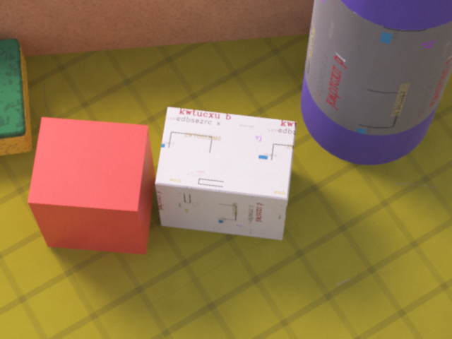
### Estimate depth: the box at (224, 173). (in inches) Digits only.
21.9

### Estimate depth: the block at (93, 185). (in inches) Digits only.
21.6

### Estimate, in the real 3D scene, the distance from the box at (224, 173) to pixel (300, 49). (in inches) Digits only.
5.1

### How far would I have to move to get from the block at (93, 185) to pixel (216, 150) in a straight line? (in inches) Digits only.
2.5

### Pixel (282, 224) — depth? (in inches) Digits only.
23.0

